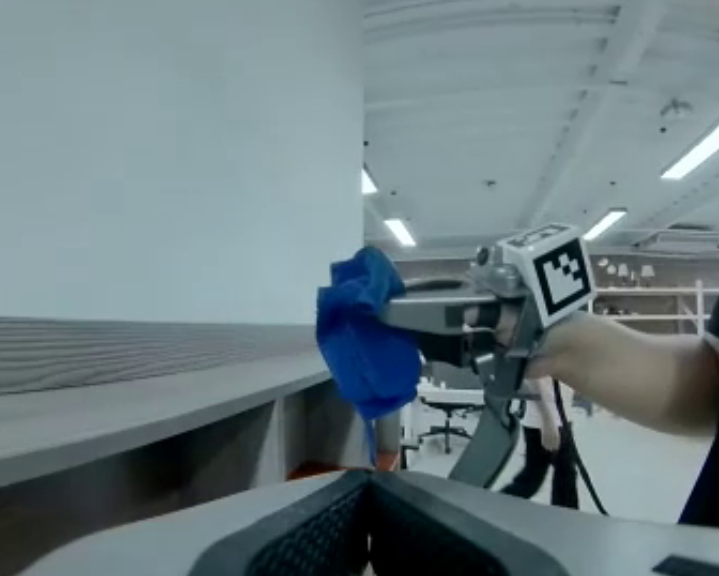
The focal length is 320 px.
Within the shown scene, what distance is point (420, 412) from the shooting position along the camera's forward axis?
3.581 meters

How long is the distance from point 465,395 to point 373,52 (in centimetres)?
268.0

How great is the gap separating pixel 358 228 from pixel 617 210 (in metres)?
3.520

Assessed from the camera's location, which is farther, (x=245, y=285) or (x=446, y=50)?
(x=446, y=50)

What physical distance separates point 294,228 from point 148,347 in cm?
36.7

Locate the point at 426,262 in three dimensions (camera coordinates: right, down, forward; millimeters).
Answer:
(1026, -399, 4862)

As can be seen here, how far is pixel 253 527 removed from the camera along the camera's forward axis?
0.068m

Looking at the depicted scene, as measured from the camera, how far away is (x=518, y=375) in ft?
0.912

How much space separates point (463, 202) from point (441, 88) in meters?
2.083

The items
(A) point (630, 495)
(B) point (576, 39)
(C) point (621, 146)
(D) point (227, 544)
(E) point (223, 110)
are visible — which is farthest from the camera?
(C) point (621, 146)

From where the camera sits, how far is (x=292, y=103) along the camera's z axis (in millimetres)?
585

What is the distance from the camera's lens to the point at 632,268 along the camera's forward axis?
13.076 feet

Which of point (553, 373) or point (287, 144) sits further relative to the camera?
point (287, 144)

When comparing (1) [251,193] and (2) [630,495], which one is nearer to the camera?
(1) [251,193]

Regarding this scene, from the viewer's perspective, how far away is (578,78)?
1697mm

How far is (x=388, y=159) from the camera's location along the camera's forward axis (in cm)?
305.4

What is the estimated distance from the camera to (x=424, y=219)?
14.990 feet

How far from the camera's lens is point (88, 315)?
231mm

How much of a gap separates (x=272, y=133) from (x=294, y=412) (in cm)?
48.8

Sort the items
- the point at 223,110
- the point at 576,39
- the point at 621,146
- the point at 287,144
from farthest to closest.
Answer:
the point at 621,146
the point at 576,39
the point at 287,144
the point at 223,110

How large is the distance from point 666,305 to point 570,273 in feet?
18.385

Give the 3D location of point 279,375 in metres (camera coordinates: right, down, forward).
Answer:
(-0.084, 0.091, 0.325)

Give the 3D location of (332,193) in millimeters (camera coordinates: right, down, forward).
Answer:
(-65, -231, 777)
